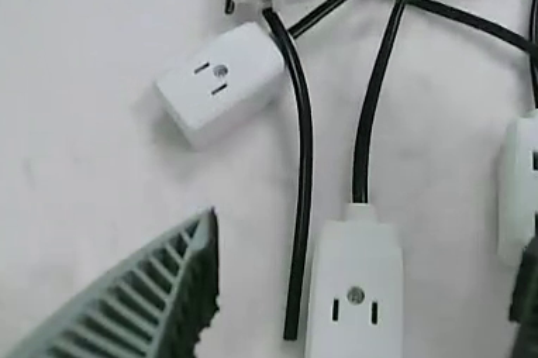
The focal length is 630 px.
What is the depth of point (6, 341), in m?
0.232
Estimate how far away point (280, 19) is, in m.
0.272
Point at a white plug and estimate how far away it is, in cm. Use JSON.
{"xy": [355, 320], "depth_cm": 19.6}
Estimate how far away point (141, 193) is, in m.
0.248
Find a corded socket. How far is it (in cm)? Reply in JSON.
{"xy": [214, 90], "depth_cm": 24.1}
